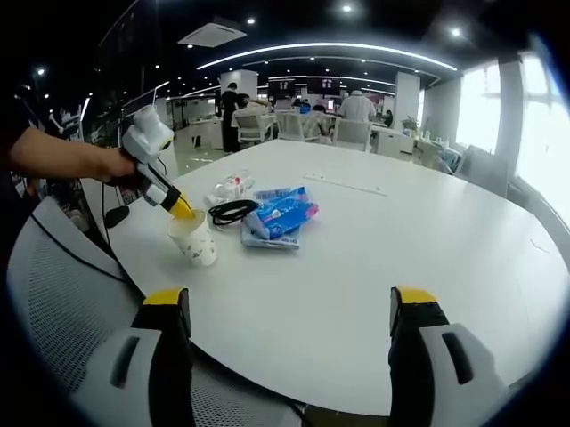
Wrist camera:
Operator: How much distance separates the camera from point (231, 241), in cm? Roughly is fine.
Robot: About 35 centimetres from the camera.
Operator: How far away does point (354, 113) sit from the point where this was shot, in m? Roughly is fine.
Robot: Looks like 2.29 metres.
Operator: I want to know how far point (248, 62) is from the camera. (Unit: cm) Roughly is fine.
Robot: The depth is 460 centimetres.
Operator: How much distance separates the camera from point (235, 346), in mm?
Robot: 178 millimetres from the camera.
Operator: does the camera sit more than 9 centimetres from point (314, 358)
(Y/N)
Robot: Y
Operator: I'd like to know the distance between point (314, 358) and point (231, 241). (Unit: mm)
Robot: About 259 millimetres, straight-line.
